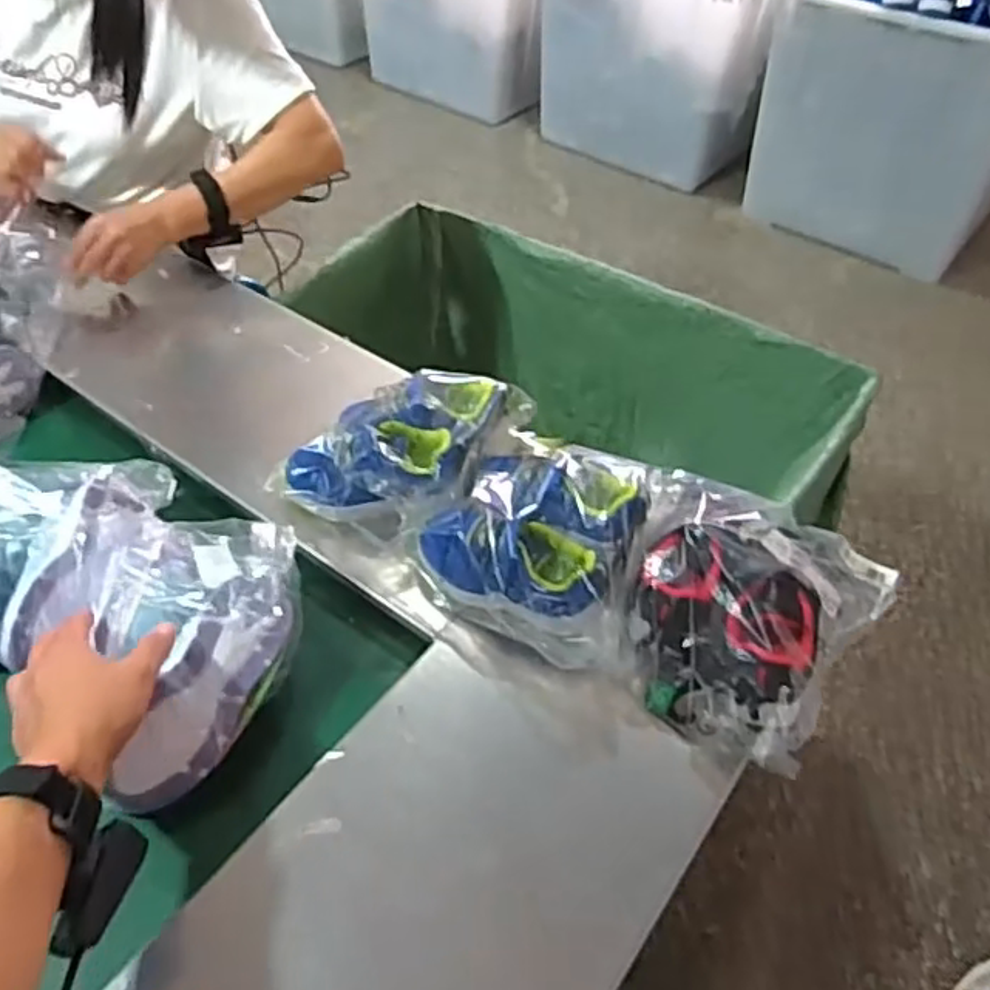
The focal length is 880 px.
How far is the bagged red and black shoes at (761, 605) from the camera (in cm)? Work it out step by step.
Endpoints: (650, 496), (895, 599)
Real size ≈ 21.2 cm
Size in pixels = √((895 - 650)² + (599 - 496)²) = 266 px
Distance from the camera = focal length × real size / size in pixels = 880 × 21.2 / 266 = 70.1 cm
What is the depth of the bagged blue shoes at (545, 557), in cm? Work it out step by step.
Endpoints: (414, 540), (636, 540)
Real size ≈ 18.7 cm
Size in pixels = 636 - 414 = 222 px
Distance from the camera = focal length × real size / size in pixels = 880 × 18.7 / 222 = 74.1 cm
